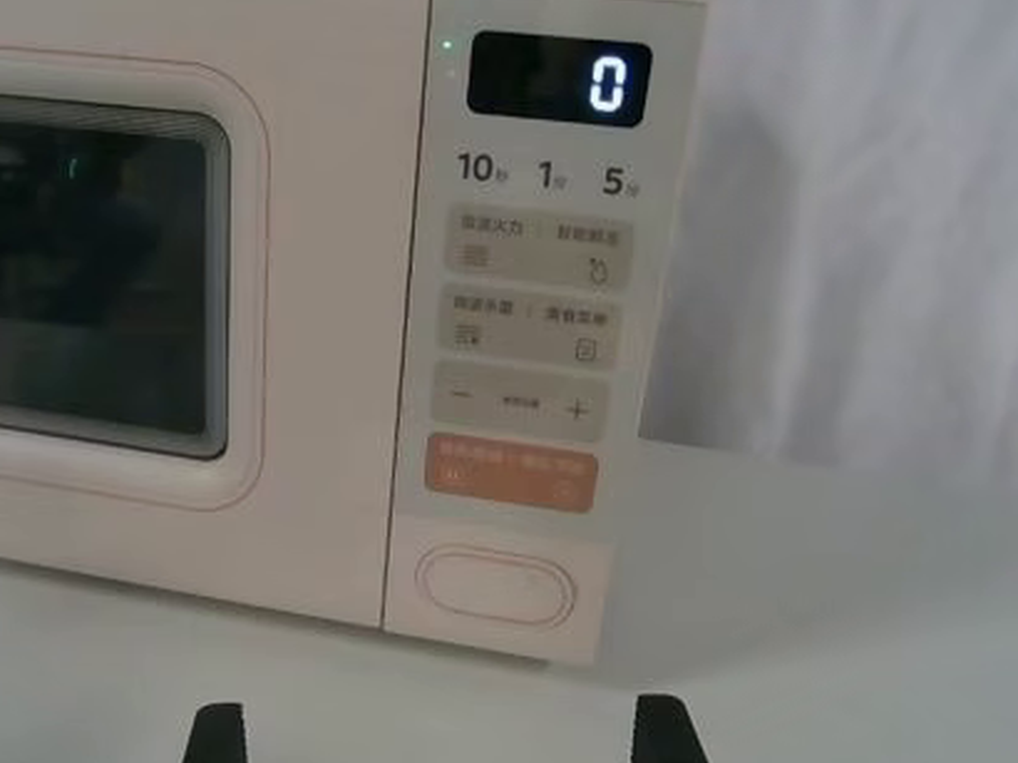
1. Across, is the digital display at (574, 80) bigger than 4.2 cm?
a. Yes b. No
b
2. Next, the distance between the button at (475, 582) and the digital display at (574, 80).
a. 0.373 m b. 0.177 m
b
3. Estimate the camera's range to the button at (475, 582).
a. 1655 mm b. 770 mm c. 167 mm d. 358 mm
d
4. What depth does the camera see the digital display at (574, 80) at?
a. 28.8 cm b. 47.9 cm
a
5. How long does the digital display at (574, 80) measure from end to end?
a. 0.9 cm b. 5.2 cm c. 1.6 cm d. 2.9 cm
b
